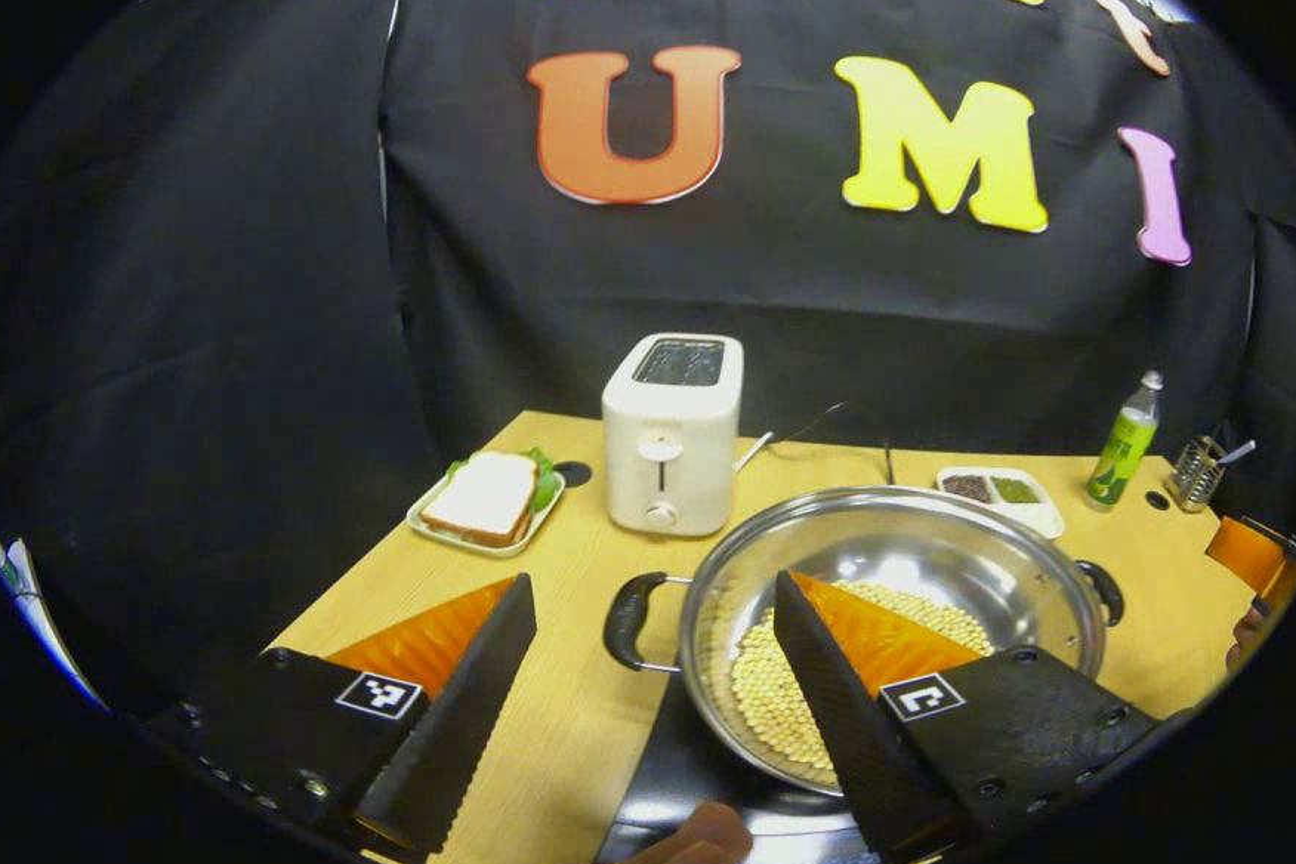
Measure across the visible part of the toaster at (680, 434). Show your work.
Physical size ≈ 11.3 cm
Edges: (603, 429), (736, 439)
Size in pixels = sqrt((736 - 603)^2 + (439 - 429)^2) = 133 px
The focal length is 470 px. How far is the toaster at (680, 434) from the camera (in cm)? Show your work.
Depth = focal length * physical size / size in pixels = 470 * 11.3 / 133 = 39.9 cm
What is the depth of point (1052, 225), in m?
0.51
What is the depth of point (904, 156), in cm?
54.0
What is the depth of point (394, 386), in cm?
66.4
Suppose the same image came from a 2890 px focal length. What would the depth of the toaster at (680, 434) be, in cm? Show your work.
Depth = focal length * physical size / size in pixels = 2890 * 11.3 / 133 = 245.5 cm
